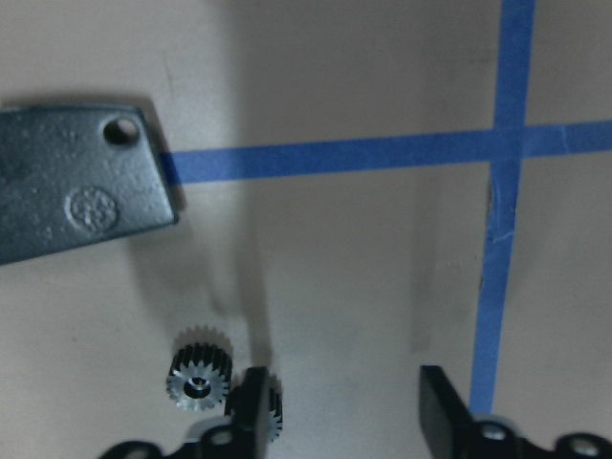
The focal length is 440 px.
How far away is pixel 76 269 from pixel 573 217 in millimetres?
167

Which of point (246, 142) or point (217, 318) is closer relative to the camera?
point (246, 142)

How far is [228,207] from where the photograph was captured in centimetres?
14.0

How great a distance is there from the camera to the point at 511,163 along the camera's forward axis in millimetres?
143

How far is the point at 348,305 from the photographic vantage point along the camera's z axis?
0.16 m

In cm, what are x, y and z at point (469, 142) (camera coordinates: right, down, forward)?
(5.1, -2.8, 13.9)

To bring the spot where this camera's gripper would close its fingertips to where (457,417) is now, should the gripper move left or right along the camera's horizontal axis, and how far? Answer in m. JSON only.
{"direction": "right", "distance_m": 0.028}

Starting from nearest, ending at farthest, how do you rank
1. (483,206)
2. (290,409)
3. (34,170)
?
1. (34,170)
2. (483,206)
3. (290,409)

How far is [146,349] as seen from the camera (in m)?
0.16

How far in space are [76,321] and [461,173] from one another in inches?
5.40

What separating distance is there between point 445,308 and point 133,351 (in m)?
0.11

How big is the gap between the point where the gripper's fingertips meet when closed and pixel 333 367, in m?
0.009

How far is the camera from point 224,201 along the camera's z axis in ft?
0.46

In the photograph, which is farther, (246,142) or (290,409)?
(290,409)

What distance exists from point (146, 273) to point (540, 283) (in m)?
0.14

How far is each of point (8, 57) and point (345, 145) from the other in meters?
0.10

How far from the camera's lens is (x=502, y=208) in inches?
5.85

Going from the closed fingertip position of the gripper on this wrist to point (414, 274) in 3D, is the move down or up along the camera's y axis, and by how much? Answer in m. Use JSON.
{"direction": "up", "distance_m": 0.042}

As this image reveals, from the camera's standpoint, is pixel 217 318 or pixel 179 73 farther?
pixel 217 318

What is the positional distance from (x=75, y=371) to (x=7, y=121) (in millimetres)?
89

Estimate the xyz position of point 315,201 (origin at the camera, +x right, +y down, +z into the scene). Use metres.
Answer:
(0.002, -0.010, 0.142)

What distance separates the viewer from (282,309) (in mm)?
155

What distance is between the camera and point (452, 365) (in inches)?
6.74

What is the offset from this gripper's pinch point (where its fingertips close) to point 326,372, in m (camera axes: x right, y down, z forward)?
(-0.006, -0.004, 0.007)

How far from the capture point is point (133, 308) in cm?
15.0

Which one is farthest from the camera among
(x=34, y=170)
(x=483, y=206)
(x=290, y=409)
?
(x=290, y=409)

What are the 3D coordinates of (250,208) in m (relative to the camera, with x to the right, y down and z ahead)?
(-0.019, -0.007, 0.141)
